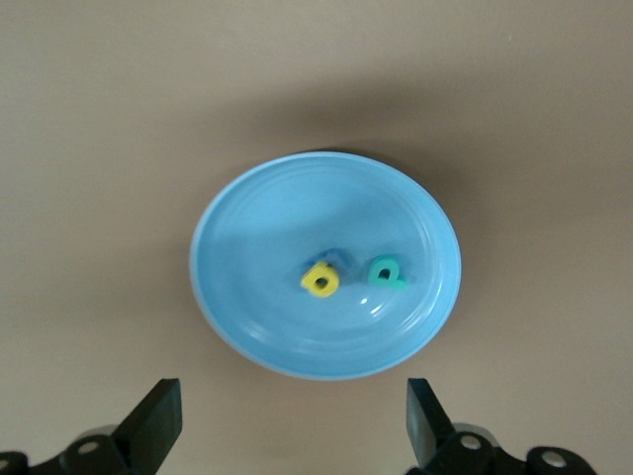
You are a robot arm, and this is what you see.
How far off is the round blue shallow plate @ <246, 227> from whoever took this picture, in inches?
11.3 inches
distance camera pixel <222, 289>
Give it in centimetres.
30.2 centimetres
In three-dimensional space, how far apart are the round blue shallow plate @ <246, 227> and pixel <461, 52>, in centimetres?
18.4 centimetres
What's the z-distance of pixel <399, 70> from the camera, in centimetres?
24.1 centimetres
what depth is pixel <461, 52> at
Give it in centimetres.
23.5 centimetres
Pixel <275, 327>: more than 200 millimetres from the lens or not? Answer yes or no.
yes
